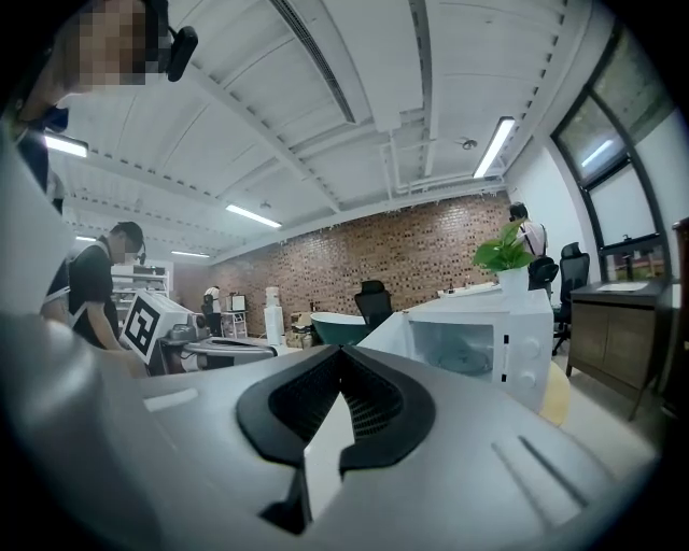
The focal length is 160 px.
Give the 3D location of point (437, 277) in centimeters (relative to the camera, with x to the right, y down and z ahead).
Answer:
(163.6, 9.5, 262.3)

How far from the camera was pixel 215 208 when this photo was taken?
2525 millimetres

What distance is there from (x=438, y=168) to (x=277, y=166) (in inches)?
103.86

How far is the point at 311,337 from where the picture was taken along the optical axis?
2910 millimetres

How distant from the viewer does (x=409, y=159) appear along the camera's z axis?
220.1 cm

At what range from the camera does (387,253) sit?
299.6 cm

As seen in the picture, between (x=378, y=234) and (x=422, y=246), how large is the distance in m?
0.867

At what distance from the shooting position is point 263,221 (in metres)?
2.860

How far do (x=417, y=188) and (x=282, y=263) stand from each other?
3.359 m

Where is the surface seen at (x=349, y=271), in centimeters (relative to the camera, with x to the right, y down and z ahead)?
(10.4, 0.0, 324.9)

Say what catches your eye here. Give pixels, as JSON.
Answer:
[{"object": "door", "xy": [384, 331]}]

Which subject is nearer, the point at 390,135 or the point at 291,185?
the point at 390,135

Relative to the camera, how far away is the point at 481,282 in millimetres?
2321

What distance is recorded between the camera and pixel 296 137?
1614mm

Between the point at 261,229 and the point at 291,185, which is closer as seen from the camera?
the point at 291,185

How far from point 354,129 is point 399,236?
6.328 feet

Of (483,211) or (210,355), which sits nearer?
(210,355)

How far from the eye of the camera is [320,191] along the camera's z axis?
103.15 inches
